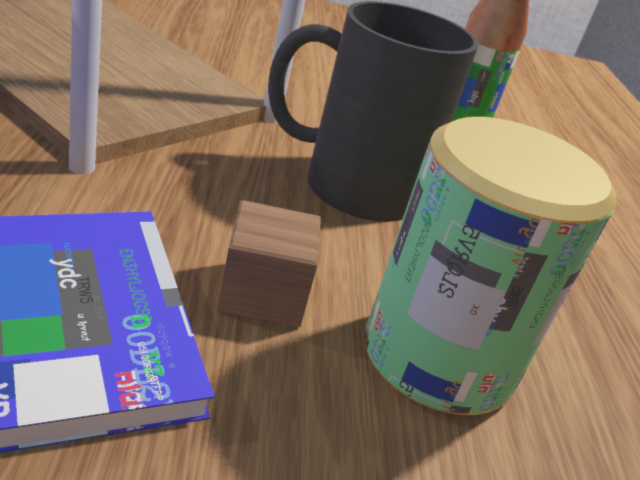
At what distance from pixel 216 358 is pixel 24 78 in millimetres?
255

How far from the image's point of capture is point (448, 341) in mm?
277

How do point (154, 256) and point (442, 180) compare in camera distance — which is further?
point (154, 256)

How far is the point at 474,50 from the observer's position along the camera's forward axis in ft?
1.235

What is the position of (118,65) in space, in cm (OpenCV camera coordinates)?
(-14.2, -12.3, 49.1)

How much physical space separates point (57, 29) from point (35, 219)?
0.814 ft

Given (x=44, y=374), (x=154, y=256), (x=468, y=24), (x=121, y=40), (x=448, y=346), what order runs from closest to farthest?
1. (x=44, y=374)
2. (x=448, y=346)
3. (x=154, y=256)
4. (x=468, y=24)
5. (x=121, y=40)

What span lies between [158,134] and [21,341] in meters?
0.191

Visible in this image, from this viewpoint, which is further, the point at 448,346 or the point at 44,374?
the point at 448,346

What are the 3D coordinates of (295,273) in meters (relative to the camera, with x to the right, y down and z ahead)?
(-0.011, 0.015, 0.307)

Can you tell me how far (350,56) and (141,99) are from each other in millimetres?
154

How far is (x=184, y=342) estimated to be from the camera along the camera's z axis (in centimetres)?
28.5

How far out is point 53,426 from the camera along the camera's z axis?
24.5 centimetres

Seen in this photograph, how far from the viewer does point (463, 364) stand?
0.923ft

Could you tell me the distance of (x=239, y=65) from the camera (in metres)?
0.568

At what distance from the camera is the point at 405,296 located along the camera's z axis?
11.20 inches

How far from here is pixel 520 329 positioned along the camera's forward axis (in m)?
0.272
